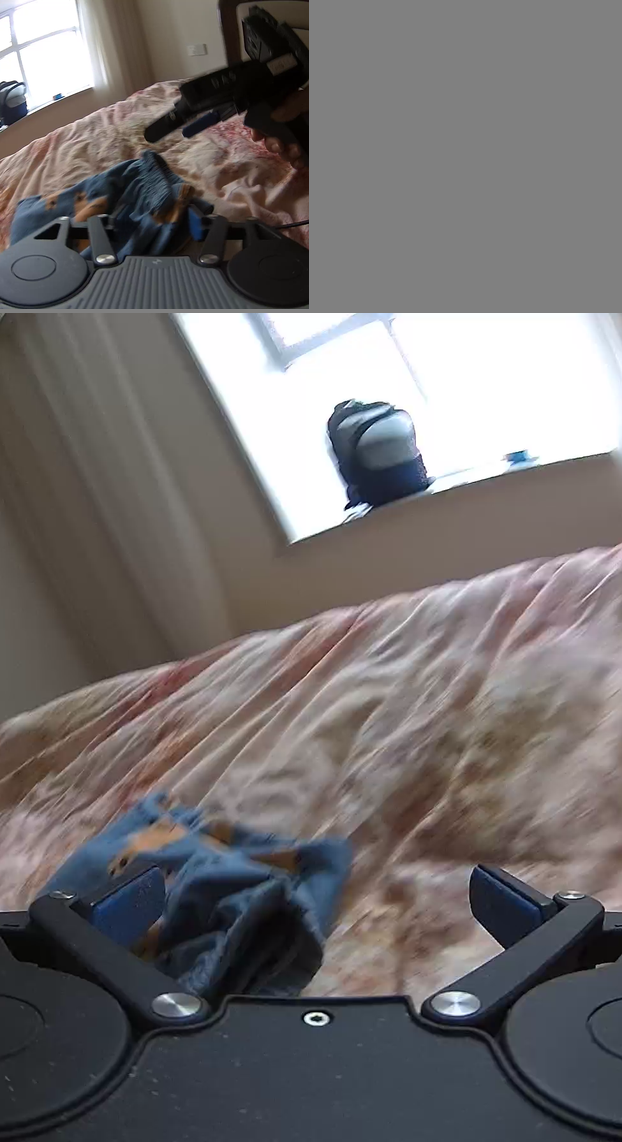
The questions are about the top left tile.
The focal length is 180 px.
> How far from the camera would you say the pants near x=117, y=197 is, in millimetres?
178
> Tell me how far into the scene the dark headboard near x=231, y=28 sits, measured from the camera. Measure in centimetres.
69.6
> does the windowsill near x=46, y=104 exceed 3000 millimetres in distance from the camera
No
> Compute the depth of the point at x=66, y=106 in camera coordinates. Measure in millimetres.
1435
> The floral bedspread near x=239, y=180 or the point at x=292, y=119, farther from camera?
floral bedspread near x=239, y=180
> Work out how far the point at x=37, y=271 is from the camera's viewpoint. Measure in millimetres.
44
